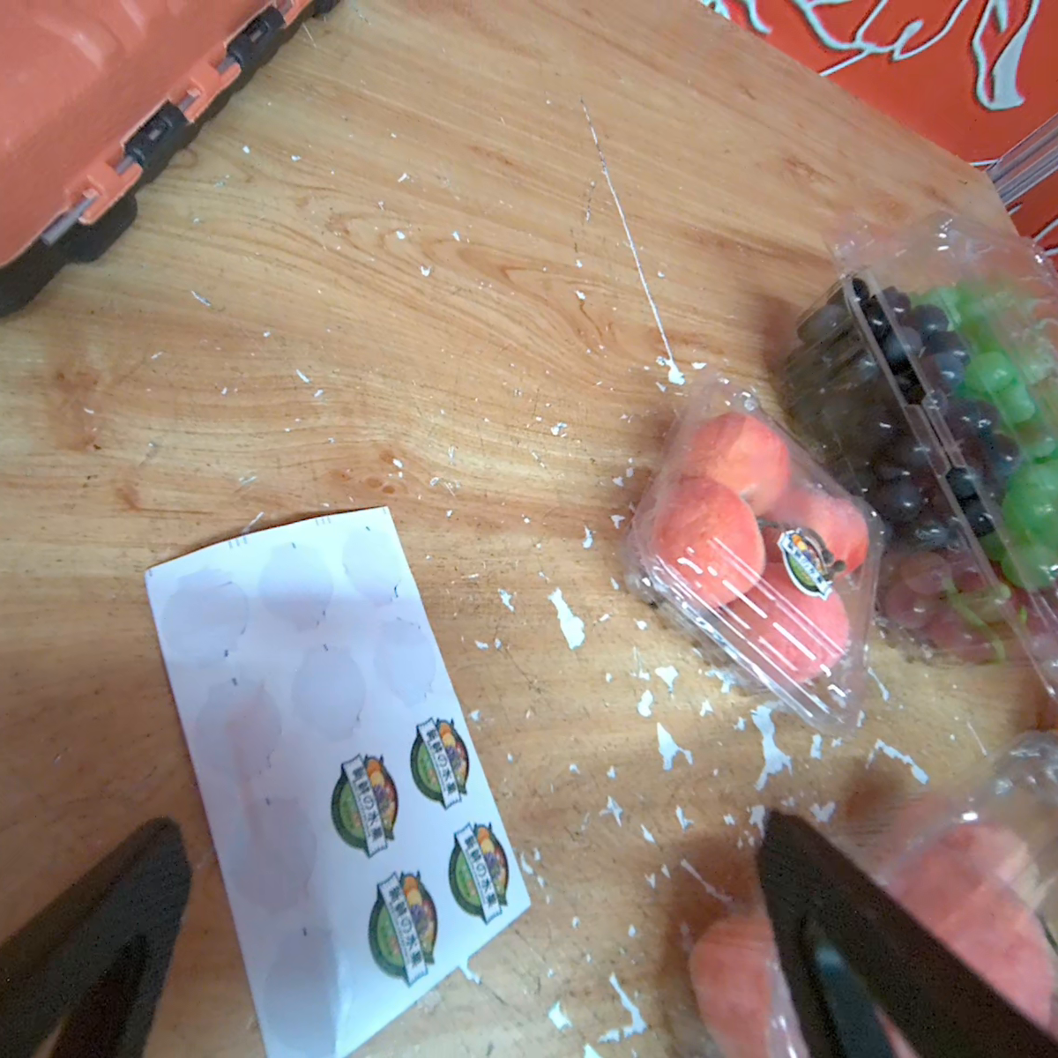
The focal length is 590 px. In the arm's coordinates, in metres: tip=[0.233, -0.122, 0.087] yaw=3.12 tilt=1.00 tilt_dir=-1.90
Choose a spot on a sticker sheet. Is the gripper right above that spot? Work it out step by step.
Sticker sheet: at (308, 732)
Spot straight below the gripper: (349, 838)
Offset right in the image ≈ -0.013 m
Offset up in the image ≈ 0.025 m
Image right, in the arm's axes = (cos(yaw), sin(yaw)) = (cos(3.12), sin(3.12)) = (-1.000, 0.022)
Image up, in the arm's axes = (-sin(yaw), cos(yaw)) = (-0.022, -1.000)
Move = offset right · image right + offset up · image up = -0.013 · (-1.000, 0.022) + 0.025 · (-0.022, -1.000) = (0.012, -0.025) m
Target = tip + move = (0.233, -0.122) + (0.012, -0.025) = (0.245, -0.147) m
Distance to move = √(0.012² + (-0.025)²) = 0.028 m
Lined up (within 0.02 m)? 0.028 ≥ 0.02, so no
